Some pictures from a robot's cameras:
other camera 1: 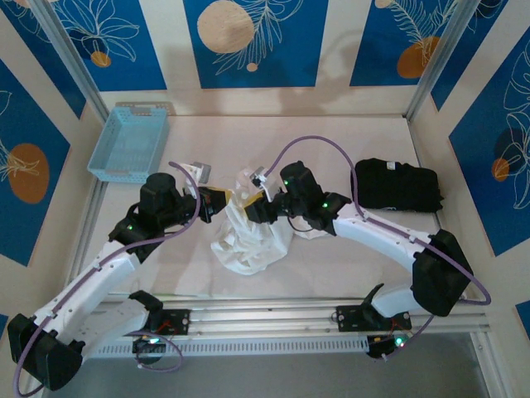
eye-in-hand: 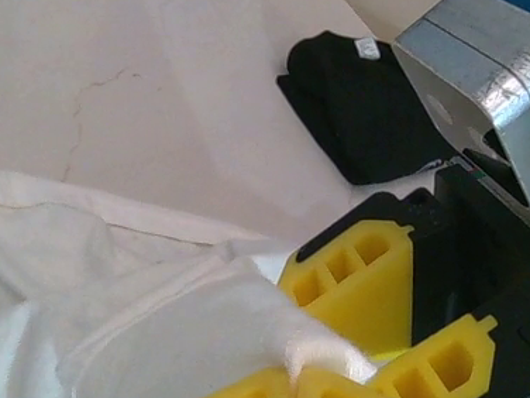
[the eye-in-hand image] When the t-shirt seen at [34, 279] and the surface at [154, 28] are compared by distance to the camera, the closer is the t-shirt seen at [34, 279].
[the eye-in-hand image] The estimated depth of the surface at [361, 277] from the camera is 6.5 inches.
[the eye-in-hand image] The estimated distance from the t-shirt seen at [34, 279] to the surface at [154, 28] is 12.4 inches.
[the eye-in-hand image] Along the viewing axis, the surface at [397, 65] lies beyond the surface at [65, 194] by 10.9 inches.
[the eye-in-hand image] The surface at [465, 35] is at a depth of 4.8 inches.
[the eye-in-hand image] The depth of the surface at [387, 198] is 7.1 inches.
